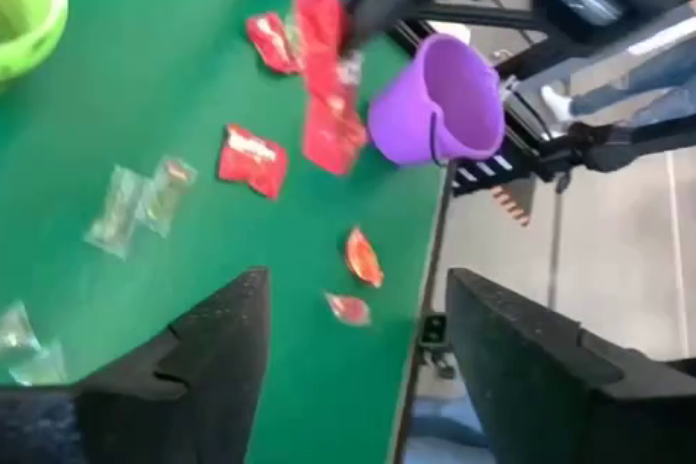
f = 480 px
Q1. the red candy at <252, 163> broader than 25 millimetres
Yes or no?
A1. Yes.

